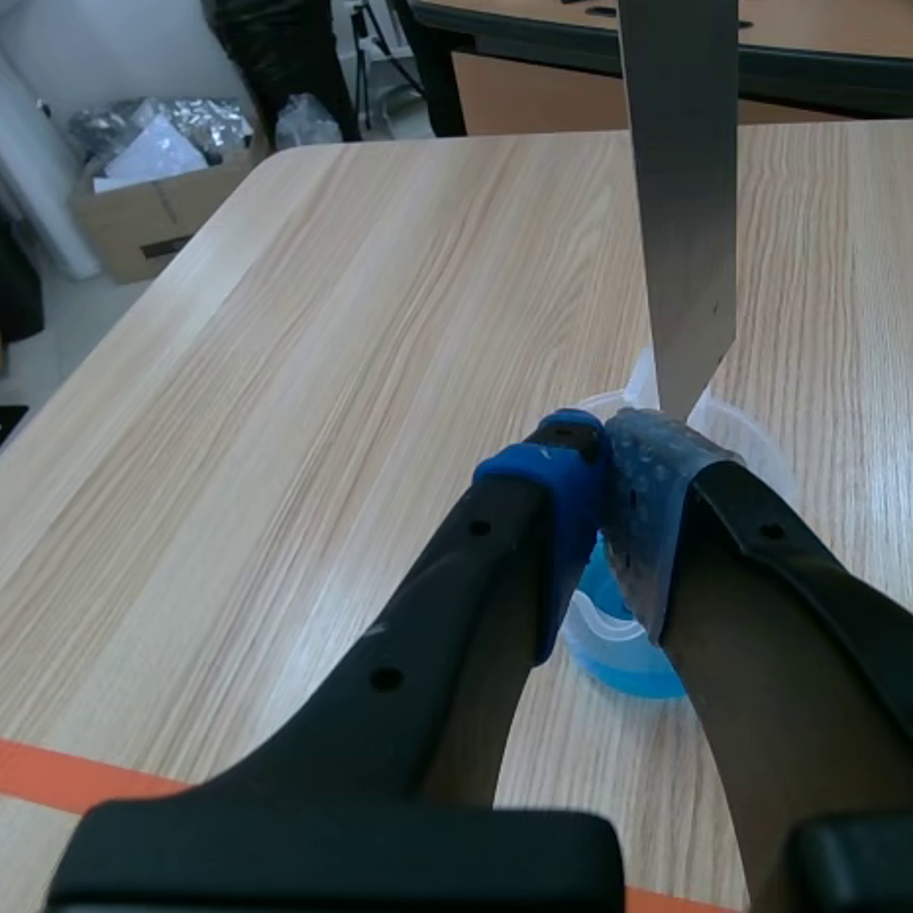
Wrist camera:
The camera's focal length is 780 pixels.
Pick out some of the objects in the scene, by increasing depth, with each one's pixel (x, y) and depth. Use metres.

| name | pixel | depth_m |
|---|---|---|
| clear plastic cup | [597, 629] | 0.260 |
| cardboard box | [136, 230] | 2.029 |
| clear plastic bag | [214, 128] | 2.092 |
| clear plastic bag | [303, 120] | 2.178 |

